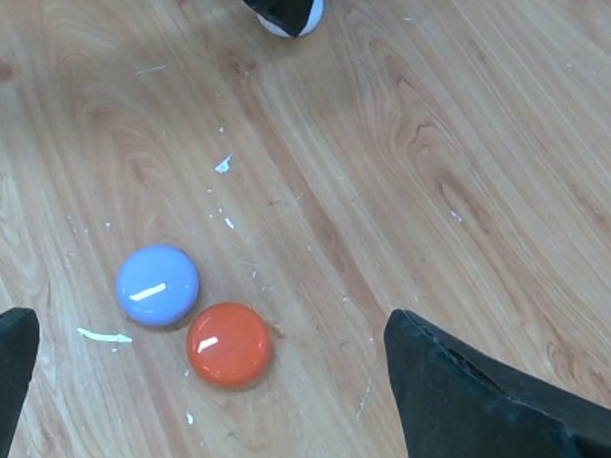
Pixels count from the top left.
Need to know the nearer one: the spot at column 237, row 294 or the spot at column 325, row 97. The spot at column 237, row 294.
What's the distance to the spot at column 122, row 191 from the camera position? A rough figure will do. About 38 centimetres.
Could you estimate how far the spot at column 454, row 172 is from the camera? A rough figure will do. About 42 centimetres.
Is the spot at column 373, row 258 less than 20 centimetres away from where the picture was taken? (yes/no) No.
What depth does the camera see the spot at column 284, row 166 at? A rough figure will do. About 41 centimetres.
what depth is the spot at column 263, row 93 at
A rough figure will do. About 43 centimetres.
